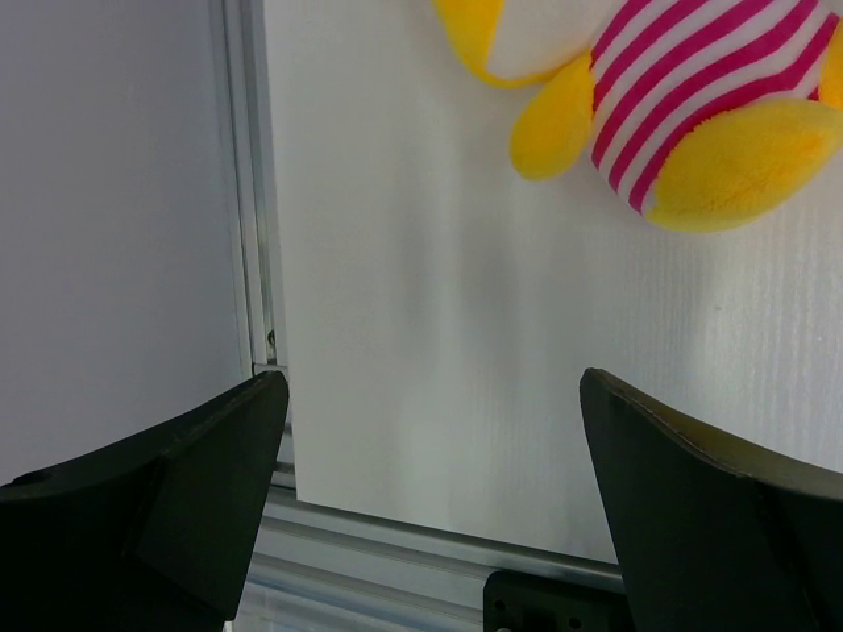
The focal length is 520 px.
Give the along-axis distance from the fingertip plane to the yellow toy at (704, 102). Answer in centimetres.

7.1

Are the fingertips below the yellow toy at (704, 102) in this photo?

yes

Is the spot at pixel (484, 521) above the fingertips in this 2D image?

no

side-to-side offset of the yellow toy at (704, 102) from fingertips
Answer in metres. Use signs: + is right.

0.084

